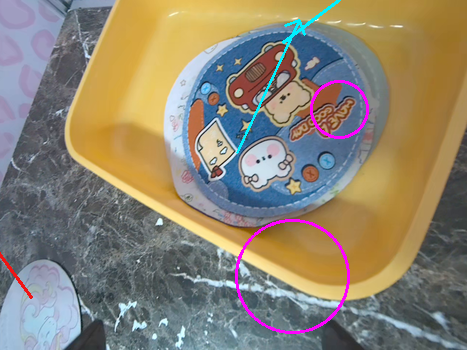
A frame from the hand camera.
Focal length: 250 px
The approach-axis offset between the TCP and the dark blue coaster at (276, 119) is 17 cm.
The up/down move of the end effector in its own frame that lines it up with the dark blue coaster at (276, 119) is 2 cm up.
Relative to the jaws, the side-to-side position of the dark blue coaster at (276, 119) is 6 cm right.
